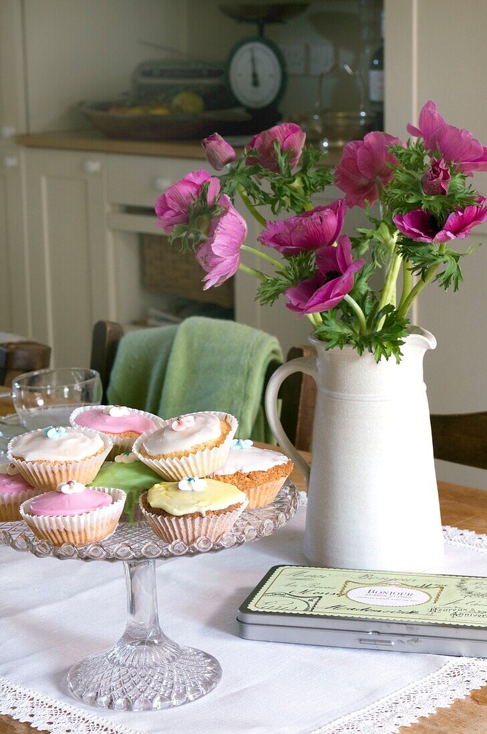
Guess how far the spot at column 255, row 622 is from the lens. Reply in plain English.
Depth: 126 centimeters.
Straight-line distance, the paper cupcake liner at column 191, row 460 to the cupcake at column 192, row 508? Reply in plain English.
About 6 centimeters, straight-line.
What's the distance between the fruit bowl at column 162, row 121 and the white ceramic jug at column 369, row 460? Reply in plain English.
Around 237 centimeters.
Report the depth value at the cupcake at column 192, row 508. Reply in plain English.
Maybe 116 centimeters.
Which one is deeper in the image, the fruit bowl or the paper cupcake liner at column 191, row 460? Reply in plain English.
The fruit bowl is further away.
